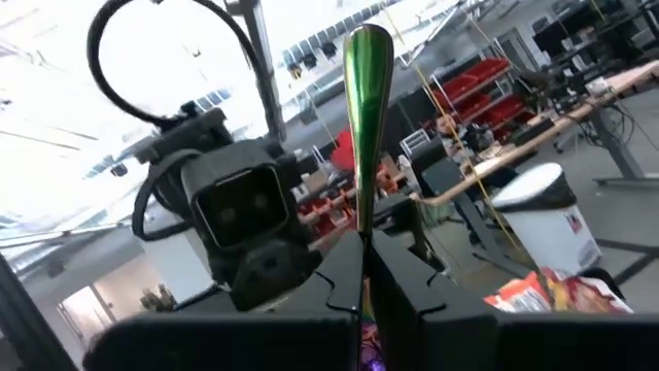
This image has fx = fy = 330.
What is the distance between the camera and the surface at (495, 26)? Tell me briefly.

About 4.62 metres from the camera.

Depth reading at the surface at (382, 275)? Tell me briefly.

Looks like 0.08 metres.

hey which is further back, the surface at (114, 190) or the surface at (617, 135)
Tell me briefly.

The surface at (114, 190) is the farther one.

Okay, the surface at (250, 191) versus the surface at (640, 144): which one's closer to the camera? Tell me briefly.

The surface at (250, 191) is nearer.

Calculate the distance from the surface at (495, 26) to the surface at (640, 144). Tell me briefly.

Close to 2.70 metres.

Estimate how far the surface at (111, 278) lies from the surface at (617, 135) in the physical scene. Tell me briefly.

Looks like 5.78 metres.

